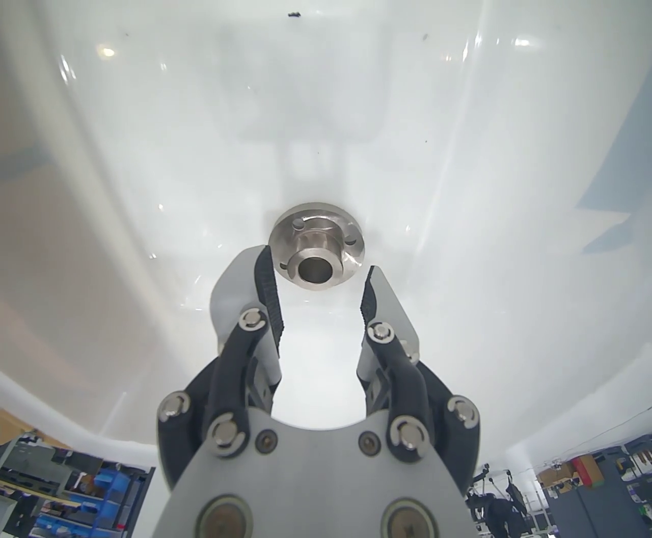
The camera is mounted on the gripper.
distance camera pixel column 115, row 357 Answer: roughly 13.7 cm
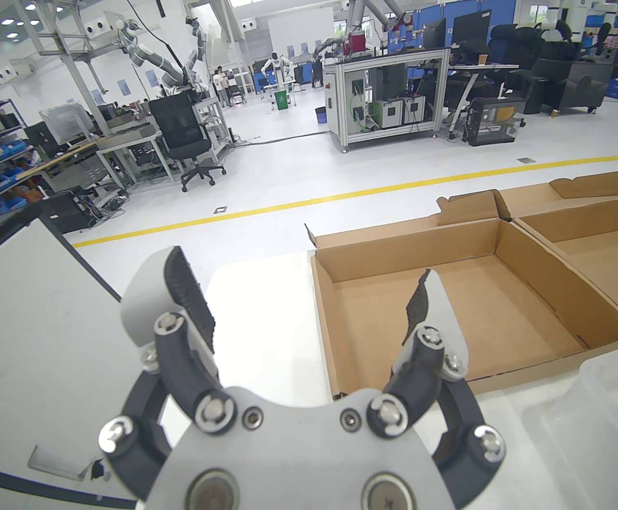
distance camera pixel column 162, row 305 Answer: roughly 8.1 cm
